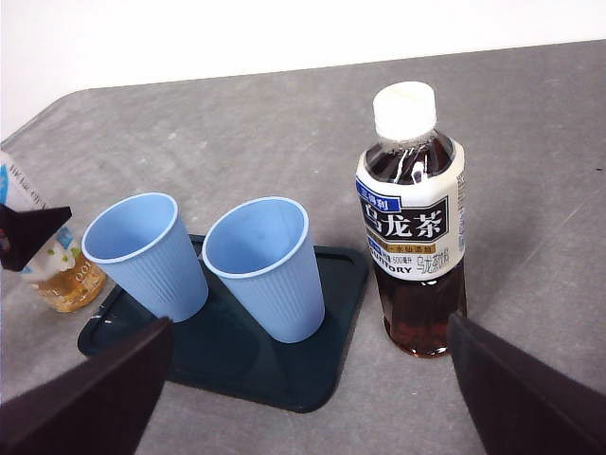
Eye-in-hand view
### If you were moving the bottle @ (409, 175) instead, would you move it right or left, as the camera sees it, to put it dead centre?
left

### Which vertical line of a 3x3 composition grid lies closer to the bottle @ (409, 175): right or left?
right

